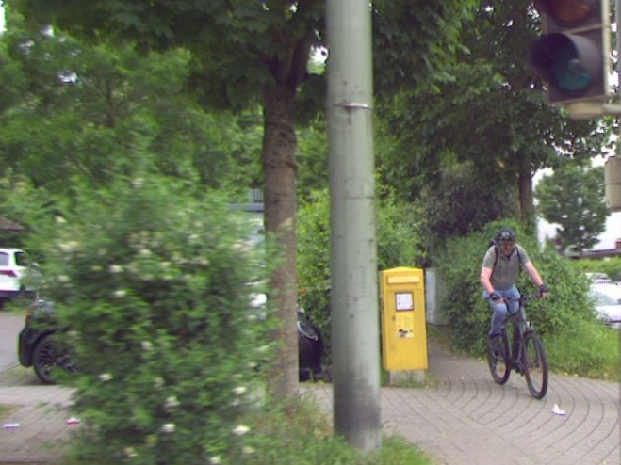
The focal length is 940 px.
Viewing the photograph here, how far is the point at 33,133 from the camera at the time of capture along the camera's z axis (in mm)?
28731

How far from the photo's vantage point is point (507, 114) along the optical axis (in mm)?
15627

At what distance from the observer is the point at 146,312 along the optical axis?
179 inches

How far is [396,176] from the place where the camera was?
56.8 feet

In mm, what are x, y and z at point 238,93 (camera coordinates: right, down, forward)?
(-530, -1042, 7549)

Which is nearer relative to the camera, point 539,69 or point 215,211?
point 539,69

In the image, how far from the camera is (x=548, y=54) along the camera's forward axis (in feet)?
11.9

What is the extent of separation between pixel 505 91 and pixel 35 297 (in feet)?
42.8

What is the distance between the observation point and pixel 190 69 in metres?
8.41

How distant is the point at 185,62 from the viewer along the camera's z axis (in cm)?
833

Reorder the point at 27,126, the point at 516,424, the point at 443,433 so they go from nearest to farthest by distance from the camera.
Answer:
the point at 443,433 < the point at 516,424 < the point at 27,126

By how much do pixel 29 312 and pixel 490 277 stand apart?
771 cm

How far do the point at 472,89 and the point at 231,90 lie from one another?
25.5ft

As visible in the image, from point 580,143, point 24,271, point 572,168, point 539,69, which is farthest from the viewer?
point 580,143

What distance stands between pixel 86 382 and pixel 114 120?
2539 centimetres

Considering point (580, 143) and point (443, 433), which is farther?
point (580, 143)

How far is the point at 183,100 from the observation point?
887 cm

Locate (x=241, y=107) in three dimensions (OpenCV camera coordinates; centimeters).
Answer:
(-62, -113, 911)

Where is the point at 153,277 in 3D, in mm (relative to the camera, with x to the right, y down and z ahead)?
(-710, 204, 4453)

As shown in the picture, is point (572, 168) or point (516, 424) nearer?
point (516, 424)

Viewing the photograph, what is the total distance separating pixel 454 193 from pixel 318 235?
490 cm

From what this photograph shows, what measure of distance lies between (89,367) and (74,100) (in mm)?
31524

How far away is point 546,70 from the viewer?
3.66m
